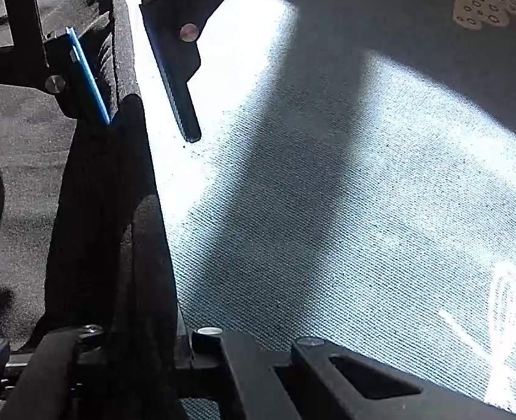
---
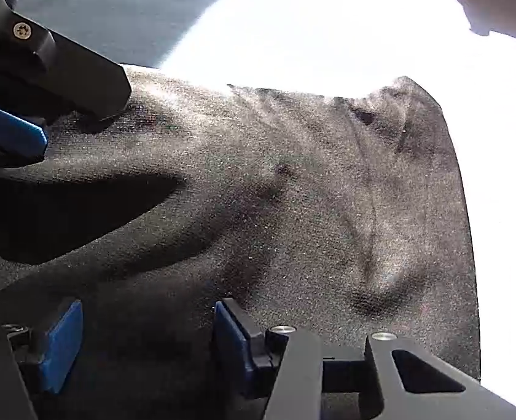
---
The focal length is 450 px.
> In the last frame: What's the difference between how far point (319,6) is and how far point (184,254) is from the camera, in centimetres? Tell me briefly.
Roughly 31.7 cm.
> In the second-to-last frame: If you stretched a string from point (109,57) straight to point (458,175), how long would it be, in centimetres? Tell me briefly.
~20.7 cm
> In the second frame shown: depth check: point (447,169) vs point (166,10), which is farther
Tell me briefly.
Point (166,10) is further.
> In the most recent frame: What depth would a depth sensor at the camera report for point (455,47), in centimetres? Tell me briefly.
About 45.9 cm.
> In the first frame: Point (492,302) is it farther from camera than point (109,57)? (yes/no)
No.
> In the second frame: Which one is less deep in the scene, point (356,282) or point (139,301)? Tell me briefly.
Pretty sure it's point (139,301).
